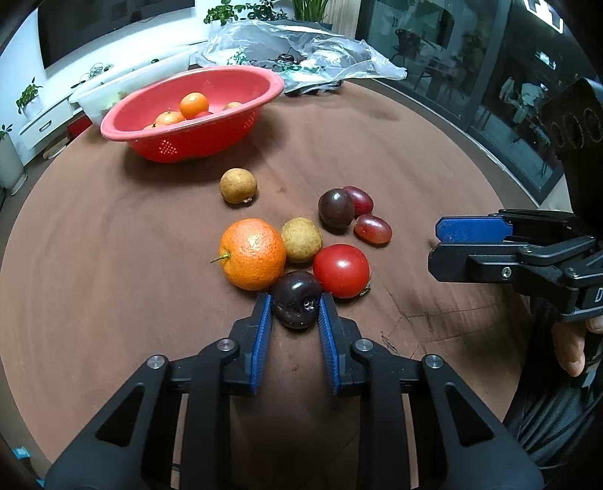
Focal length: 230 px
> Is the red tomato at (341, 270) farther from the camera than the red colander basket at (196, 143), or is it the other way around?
red colander basket
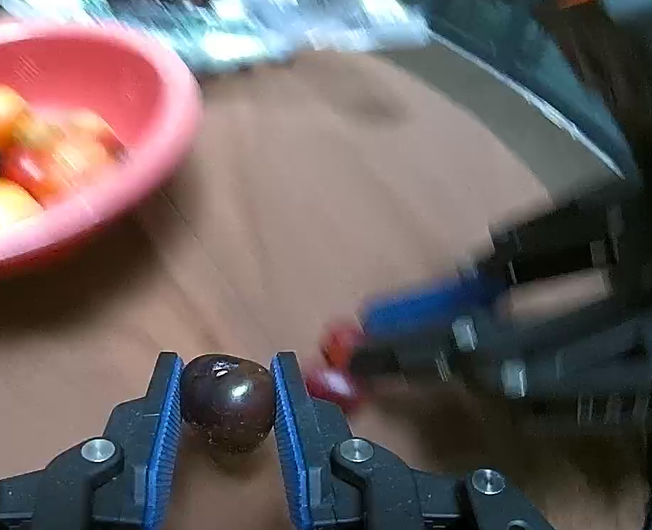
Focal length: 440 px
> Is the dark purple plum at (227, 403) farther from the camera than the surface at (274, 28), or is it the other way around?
surface at (274, 28)
